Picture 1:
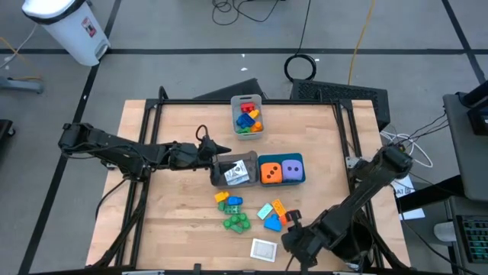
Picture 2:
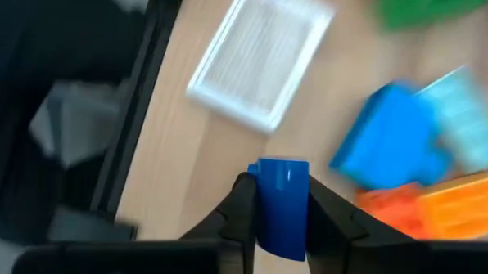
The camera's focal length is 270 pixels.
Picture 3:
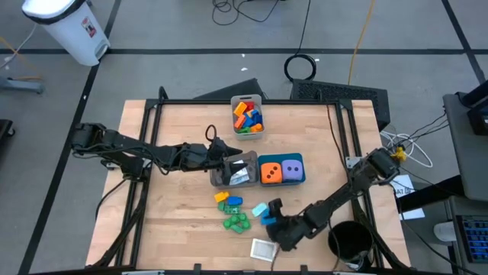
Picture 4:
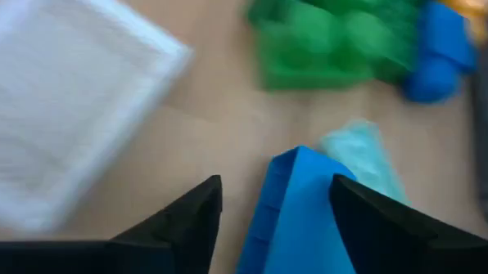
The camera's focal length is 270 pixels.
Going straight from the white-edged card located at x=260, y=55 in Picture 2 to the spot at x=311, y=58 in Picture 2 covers 40 mm.
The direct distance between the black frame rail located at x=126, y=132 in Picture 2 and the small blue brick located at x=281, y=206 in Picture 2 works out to 147 mm.
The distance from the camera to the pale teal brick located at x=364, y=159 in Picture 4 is 132 mm.
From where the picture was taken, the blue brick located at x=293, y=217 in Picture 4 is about 99 mm away.
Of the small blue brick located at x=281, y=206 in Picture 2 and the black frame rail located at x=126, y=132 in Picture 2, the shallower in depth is the small blue brick.
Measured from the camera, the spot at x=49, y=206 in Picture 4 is 100 mm away.
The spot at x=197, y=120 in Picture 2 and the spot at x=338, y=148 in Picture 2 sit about 101 mm from each other.
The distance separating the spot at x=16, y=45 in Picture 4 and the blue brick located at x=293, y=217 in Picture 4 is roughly 130 mm.
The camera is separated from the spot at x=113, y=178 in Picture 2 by 187 mm.
